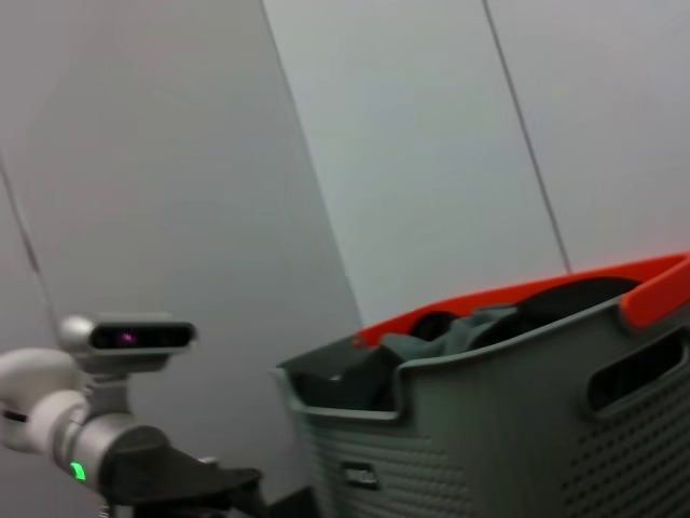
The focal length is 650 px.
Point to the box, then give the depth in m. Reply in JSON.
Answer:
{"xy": [507, 431], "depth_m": 0.375}

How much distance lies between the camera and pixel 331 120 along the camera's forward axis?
95.4cm

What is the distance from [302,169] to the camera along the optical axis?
3.291 ft

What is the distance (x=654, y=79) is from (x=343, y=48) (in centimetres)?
46.7

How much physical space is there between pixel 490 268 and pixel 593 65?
235 mm

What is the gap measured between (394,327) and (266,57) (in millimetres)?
493

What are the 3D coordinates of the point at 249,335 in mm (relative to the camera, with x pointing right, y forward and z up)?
(-144, 914, -104)

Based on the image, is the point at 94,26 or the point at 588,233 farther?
the point at 94,26

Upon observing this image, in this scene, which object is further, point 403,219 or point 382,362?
point 403,219

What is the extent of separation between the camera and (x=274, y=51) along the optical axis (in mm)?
1008

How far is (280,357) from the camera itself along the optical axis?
93.6 cm

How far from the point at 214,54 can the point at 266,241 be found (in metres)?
0.280

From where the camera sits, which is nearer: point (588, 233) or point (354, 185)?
point (588, 233)

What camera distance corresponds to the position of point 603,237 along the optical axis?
0.587 m

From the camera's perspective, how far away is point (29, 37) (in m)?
0.810

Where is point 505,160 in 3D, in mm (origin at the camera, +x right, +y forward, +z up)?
(161, 691, 106)

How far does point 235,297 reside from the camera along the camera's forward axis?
2.989 feet

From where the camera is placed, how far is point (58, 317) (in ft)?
2.570
